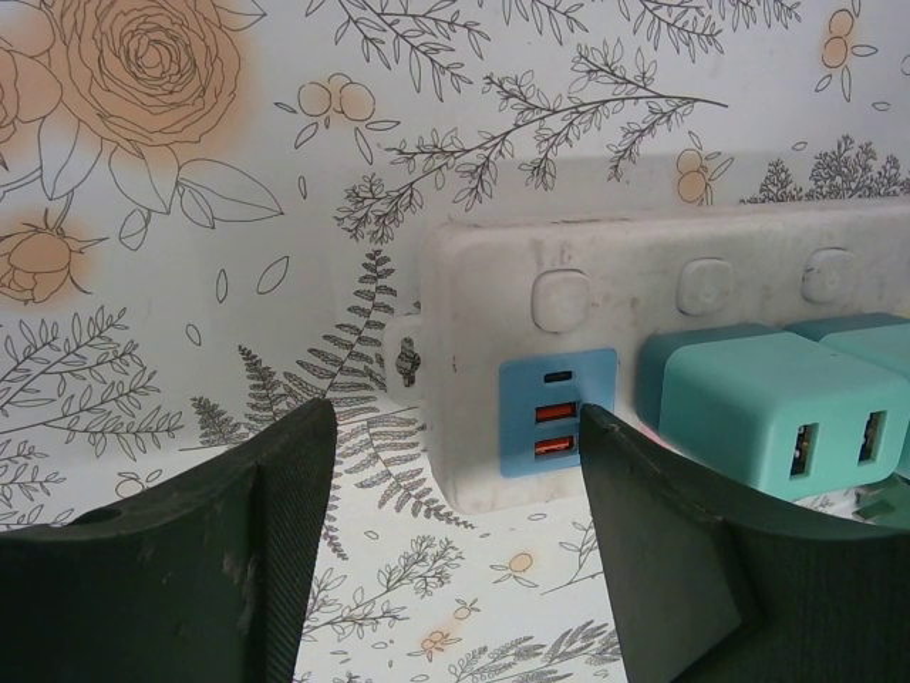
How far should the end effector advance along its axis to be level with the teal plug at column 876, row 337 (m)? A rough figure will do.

The teal plug at column 876, row 337: 0.01 metres.

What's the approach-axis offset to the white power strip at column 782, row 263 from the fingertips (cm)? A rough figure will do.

Roughly 3 centimetres.

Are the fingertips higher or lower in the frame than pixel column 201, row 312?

In the frame, the fingertips appear lower than pixel column 201, row 312.

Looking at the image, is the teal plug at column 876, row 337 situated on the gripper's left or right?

The answer is right.

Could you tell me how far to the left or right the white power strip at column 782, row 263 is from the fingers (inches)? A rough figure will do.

Maybe 4 inches right.

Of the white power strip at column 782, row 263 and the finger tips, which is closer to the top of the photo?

The white power strip at column 782, row 263 is closer to the top edge than the finger tips.

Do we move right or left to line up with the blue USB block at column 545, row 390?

Right.

